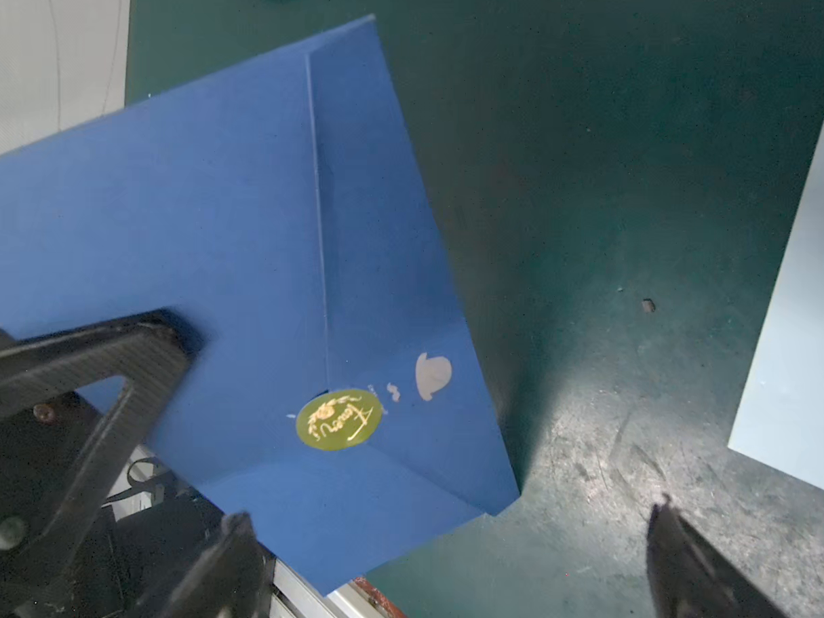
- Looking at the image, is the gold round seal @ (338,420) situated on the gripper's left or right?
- Left, that's it.
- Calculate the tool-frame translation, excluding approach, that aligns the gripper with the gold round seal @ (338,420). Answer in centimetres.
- Go 4.1 centimetres to the left and 3.6 centimetres down.
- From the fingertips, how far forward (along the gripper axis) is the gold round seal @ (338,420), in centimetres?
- Around 7.3 centimetres to go.
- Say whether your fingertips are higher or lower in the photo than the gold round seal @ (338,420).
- In the photo, the fingertips appear lower than the gold round seal @ (338,420).
